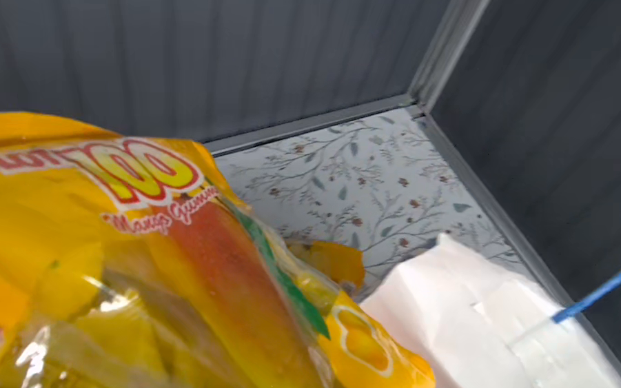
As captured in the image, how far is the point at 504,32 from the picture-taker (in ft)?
2.437

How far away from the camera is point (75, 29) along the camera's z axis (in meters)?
0.498

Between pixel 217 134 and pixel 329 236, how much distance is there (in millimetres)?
235

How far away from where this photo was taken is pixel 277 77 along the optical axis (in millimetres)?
702

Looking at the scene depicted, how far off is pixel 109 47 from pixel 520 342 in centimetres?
49.8

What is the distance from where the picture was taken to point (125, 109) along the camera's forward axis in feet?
1.999

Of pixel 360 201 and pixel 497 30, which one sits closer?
pixel 360 201

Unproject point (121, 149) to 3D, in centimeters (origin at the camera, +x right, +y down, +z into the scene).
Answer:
(-6.3, -1.3, 15.6)

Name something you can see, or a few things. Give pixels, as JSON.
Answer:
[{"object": "yellow packet", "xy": [2, 271]}]

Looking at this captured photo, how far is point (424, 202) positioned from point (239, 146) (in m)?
0.300

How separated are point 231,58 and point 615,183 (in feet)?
1.796

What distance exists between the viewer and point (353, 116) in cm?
81.0

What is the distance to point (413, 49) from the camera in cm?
82.0

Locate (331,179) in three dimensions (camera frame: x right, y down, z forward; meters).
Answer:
(0.032, -0.019, 0.716)

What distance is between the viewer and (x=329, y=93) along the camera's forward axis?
2.614ft

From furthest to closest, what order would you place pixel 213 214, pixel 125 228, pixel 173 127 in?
pixel 173 127 → pixel 213 214 → pixel 125 228

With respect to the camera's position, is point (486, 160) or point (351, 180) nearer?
point (351, 180)

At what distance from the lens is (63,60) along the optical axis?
1.690 feet
